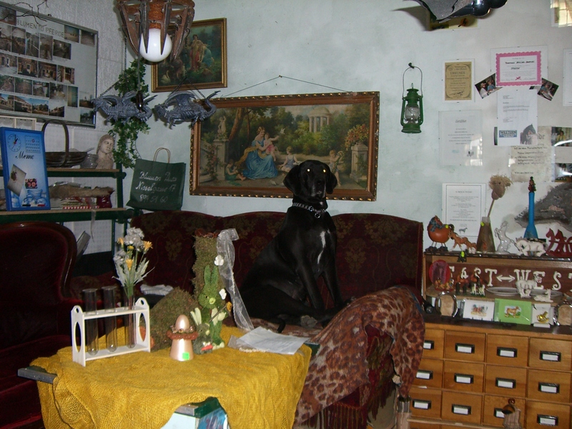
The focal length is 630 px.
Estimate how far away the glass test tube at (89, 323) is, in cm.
226.4
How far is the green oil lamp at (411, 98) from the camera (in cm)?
353.3
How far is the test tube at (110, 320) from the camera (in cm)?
232.0
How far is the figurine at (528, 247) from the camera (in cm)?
328.3
